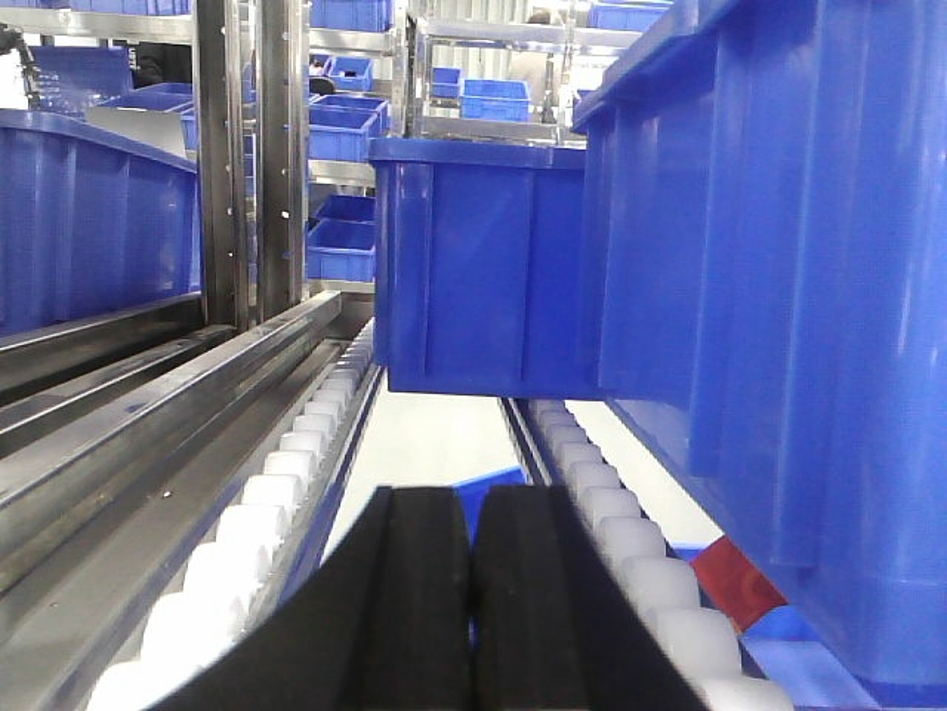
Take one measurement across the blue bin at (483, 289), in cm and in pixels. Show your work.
True span ~ 17.6 cm
Edge pixels: (481, 392), (486, 143)
Span in pixels = sqrt((486 - 481)**2 + (392 - 143)**2) = 249 px
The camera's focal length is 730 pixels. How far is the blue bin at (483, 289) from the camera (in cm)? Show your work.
Depth = focal length * true span / span in pixels = 730 * 17.6 / 249 = 51.6 cm
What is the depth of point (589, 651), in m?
0.074
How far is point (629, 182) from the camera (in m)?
0.373
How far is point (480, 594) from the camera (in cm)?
8.7
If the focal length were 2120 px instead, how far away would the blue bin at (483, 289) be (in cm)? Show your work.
Depth = focal length * true span / span in pixels = 2120 * 17.6 / 249 = 149.8 cm
